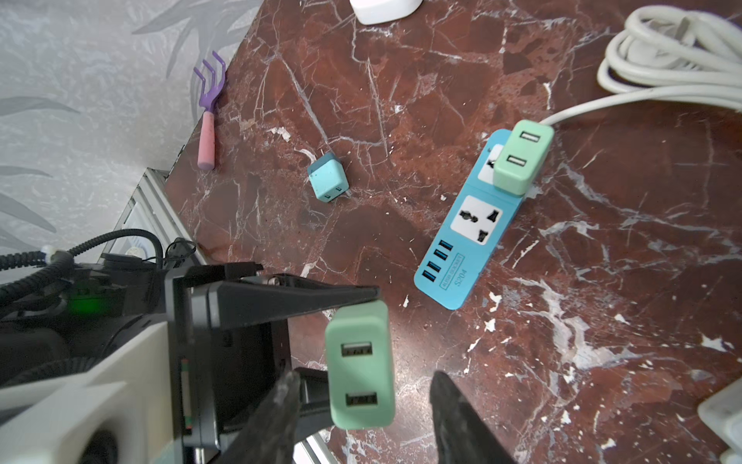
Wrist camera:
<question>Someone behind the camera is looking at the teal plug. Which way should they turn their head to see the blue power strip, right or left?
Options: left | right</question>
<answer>right</answer>
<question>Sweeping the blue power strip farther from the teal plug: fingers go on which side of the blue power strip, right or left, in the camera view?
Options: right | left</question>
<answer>left</answer>
